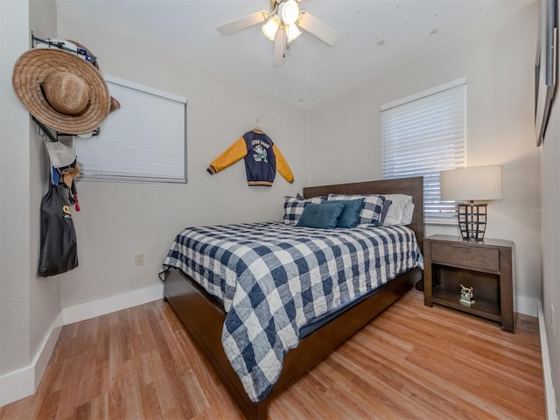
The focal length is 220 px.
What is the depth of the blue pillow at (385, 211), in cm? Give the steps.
Edge pixels: (389, 199), (379, 225)
Real size ≈ 28.6 cm
Size in pixels = √((389 − 379)² + (225 − 199)²) = 28 px
Distance = focal length × real size / size in pixels = 220 × 28.6 / 28 = 224.7 cm
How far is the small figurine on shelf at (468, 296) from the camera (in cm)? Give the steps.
Edge pixels: (467, 287), (467, 305)
Real size ≈ 15.6 cm
Size in pixels = 305 − 287 = 18 px
Distance = focal length × real size / size in pixels = 220 × 15.6 / 18 = 190.7 cm
